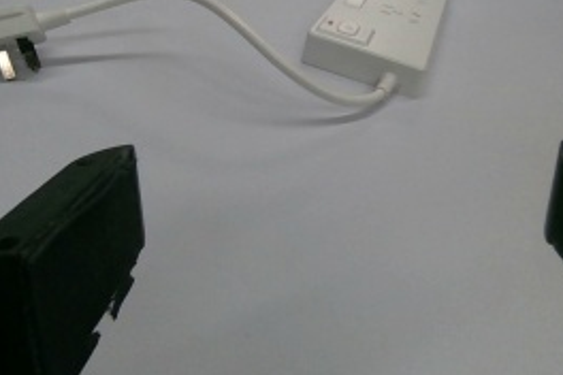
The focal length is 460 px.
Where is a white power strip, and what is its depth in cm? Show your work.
Location: (372, 37)
Edges: (331, 6), (434, 35)
Size in the image = sqrt((434 - 331)**2 + (35 - 6)**2) = 107 px
True size ~ 8.2 cm
Depth = focal length * true size / size in the image = 460 * 8.2 / 107 = 35.3 cm
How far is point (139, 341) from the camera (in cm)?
17.2
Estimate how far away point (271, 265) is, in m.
0.206
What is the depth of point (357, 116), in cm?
30.1
